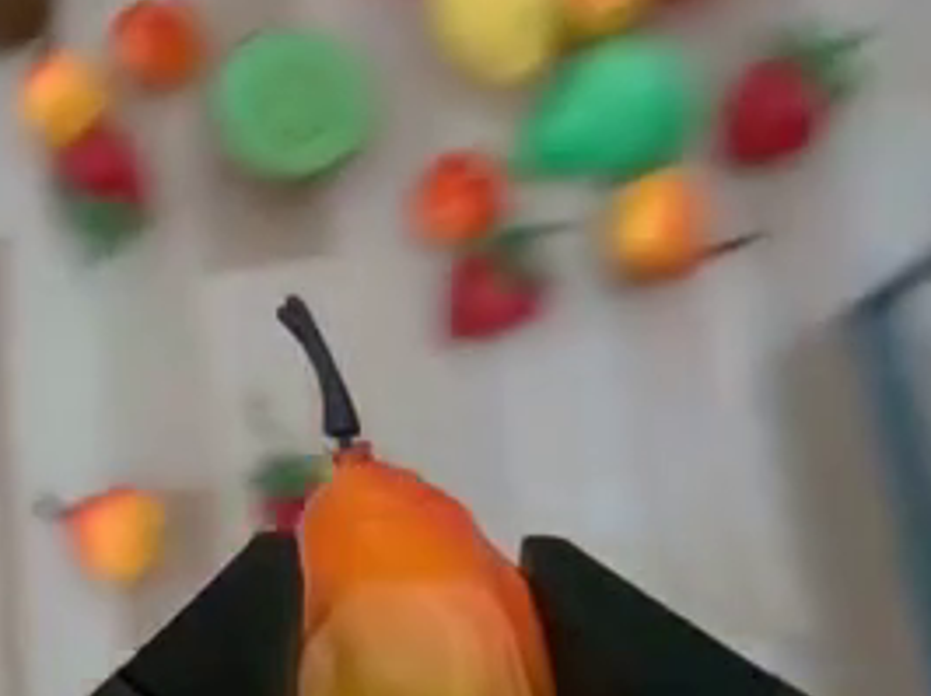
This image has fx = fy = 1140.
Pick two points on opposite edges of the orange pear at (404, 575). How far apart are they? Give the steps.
True size ≈ 1.9 cm
Opposite edges: (304, 580), (521, 570)
Apparent size = √((521 - 304)² + (580 - 570)²) = 217 px
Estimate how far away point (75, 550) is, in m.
0.392
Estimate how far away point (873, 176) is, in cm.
37.9
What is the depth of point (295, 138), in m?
0.376
